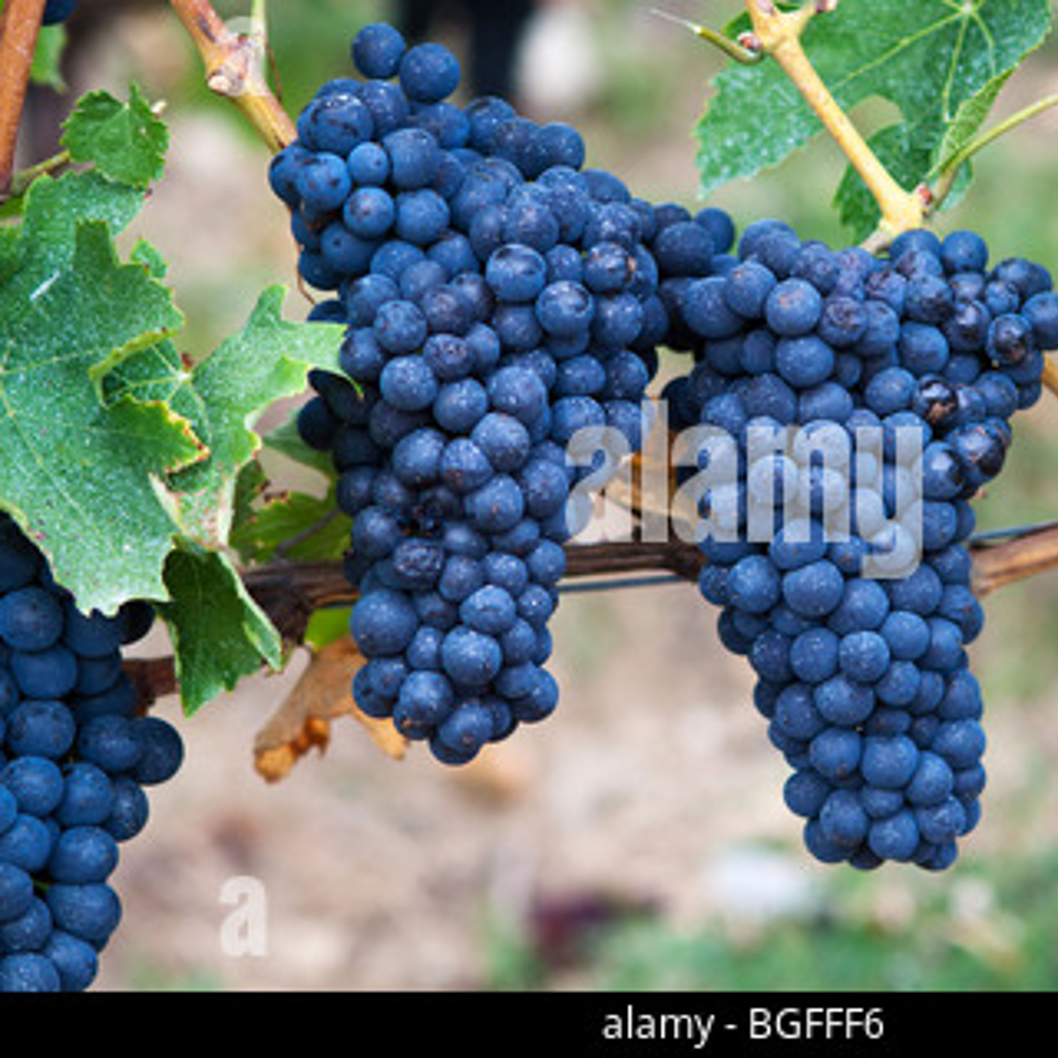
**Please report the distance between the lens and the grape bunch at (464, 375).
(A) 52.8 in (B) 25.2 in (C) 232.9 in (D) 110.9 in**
(B) 25.2 in

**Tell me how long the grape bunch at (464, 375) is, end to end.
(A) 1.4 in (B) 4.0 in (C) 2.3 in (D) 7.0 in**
(D) 7.0 in

